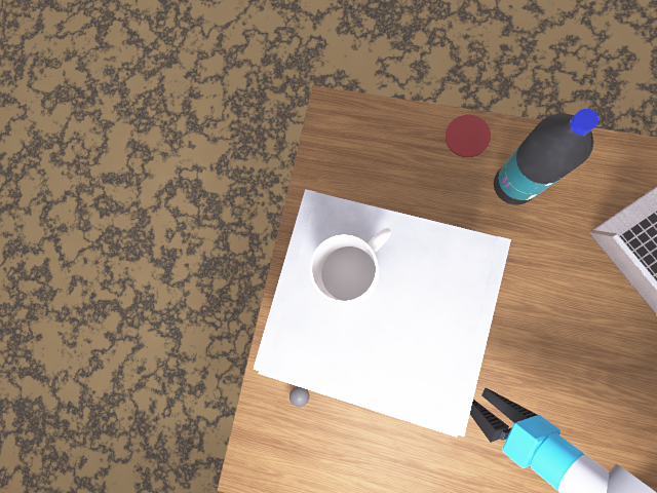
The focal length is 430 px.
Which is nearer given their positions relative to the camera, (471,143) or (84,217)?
(471,143)

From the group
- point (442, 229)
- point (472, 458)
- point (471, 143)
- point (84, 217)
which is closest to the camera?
point (442, 229)

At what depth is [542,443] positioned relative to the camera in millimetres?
591

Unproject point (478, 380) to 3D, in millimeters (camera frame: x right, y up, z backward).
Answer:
(292, -260, -840)

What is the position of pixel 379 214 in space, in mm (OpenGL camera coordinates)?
(71, 45, -608)

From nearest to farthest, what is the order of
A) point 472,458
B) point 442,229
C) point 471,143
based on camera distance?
point 442,229 < point 472,458 < point 471,143

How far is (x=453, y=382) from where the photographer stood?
567 millimetres

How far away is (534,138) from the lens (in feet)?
2.147

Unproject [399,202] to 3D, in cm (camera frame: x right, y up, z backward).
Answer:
(14.9, 9.1, -90.6)

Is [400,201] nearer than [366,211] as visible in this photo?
No

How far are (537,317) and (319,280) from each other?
0.506 meters

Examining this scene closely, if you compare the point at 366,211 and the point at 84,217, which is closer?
the point at 366,211

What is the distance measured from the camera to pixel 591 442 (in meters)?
0.802

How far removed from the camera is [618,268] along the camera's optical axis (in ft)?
2.729

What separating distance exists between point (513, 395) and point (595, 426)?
15.2 cm

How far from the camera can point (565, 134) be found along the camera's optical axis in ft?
1.985

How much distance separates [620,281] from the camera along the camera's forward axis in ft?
2.730

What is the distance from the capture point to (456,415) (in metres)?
0.560

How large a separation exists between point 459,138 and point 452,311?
464 mm

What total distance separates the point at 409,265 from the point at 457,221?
339 millimetres

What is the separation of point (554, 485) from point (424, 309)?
0.939 feet

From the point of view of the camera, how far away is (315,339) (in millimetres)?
596

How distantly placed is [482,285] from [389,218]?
154mm
